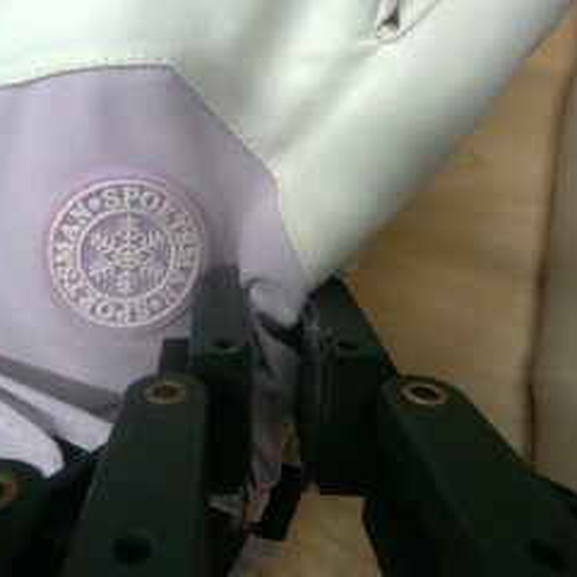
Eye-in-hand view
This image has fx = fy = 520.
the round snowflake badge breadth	3 centimeters.
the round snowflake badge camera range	9 centimeters.
